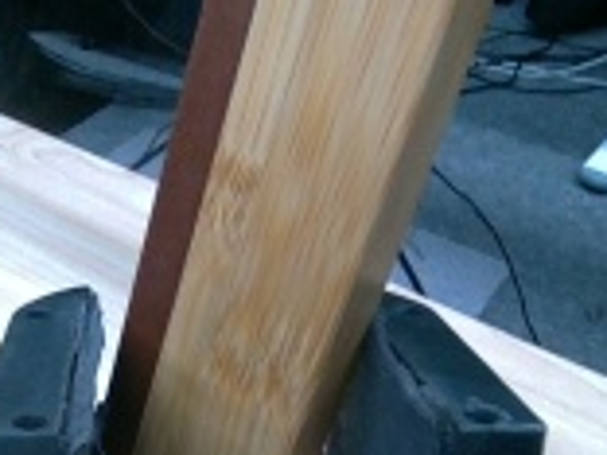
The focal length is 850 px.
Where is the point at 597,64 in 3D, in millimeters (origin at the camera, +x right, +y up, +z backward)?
(598, 337, -1947)

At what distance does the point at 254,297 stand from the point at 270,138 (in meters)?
0.02

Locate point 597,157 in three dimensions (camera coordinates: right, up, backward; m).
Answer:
(0.503, 0.118, -1.620)

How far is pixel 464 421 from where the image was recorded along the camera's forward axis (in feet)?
0.24

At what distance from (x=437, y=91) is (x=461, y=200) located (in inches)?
59.12

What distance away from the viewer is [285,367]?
84 millimetres

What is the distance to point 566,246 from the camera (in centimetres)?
147.9

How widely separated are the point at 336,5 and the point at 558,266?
1.42 m

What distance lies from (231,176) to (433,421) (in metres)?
0.03

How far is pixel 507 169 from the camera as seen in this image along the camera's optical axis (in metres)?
1.64

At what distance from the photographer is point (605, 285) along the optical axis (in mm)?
1413

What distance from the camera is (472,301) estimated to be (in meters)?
1.35

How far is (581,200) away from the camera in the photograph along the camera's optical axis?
1584mm

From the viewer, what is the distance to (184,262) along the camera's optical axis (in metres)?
0.09

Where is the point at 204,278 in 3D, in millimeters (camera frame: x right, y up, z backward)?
(-10, -5, -85)

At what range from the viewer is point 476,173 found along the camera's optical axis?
1.62 m
